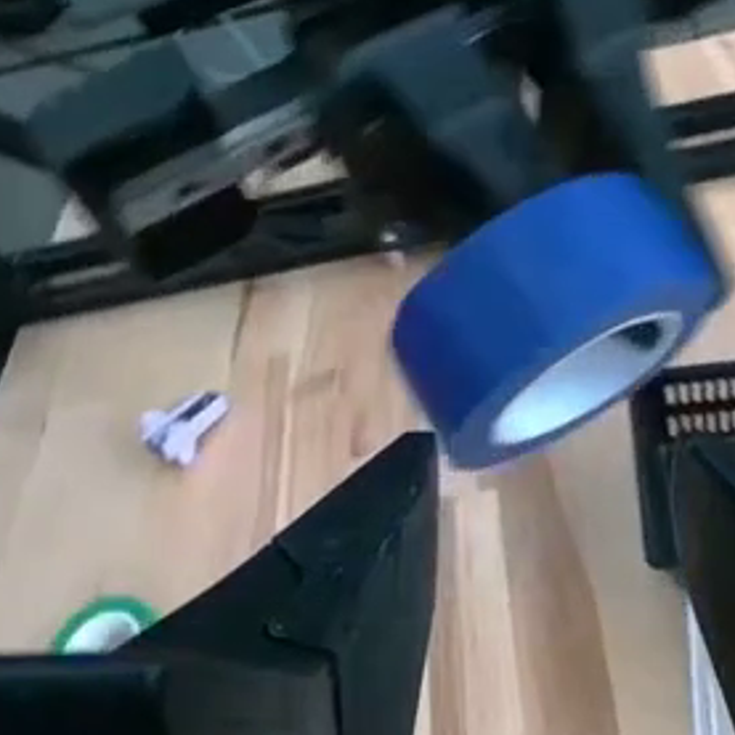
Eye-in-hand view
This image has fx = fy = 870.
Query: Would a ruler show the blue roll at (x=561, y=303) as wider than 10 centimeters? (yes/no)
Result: No.
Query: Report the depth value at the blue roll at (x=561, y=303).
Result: 139 millimeters.
